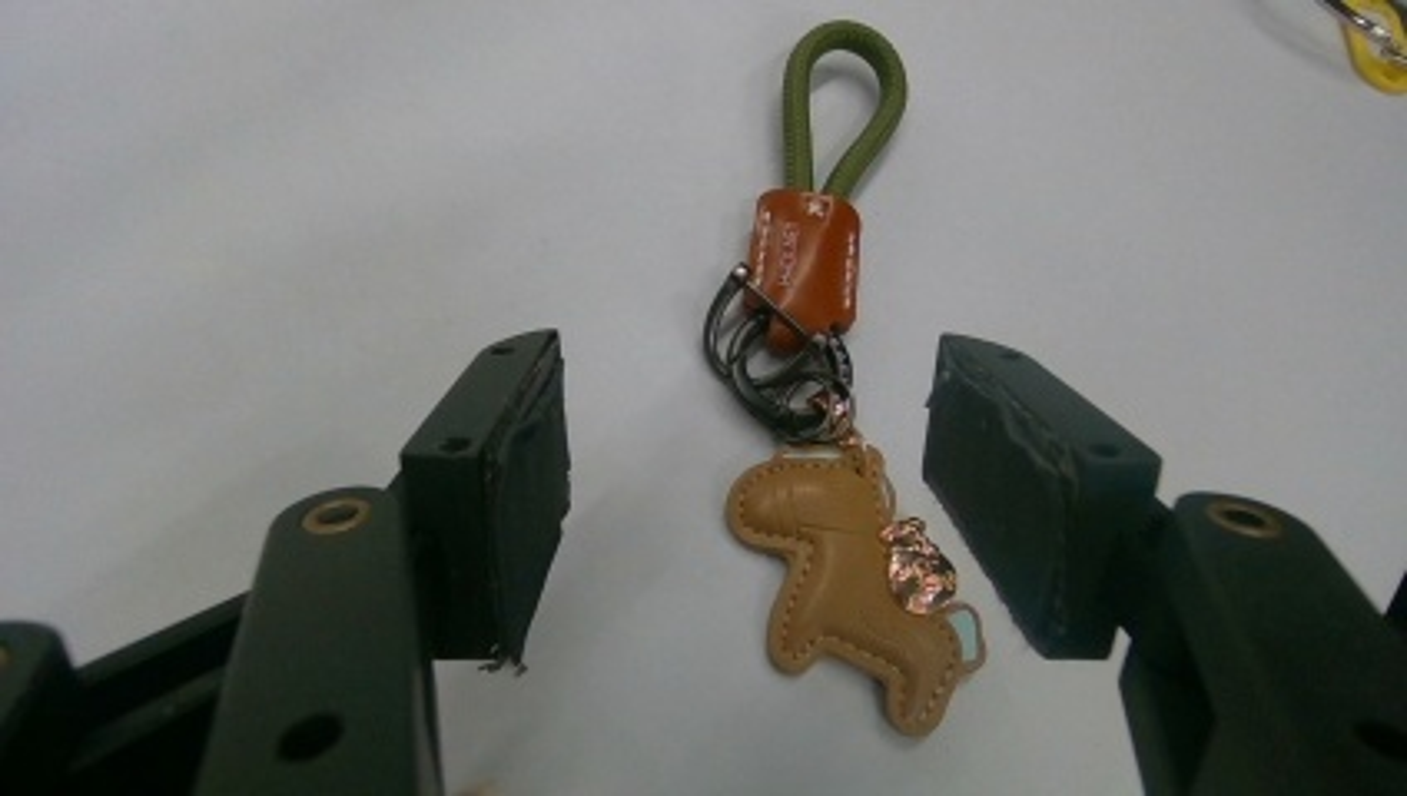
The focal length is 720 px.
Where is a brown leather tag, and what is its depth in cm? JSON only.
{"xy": [808, 505], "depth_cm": 14.2}
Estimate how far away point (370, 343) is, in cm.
14.8
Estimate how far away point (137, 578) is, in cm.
12.3
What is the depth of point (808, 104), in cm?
18.9
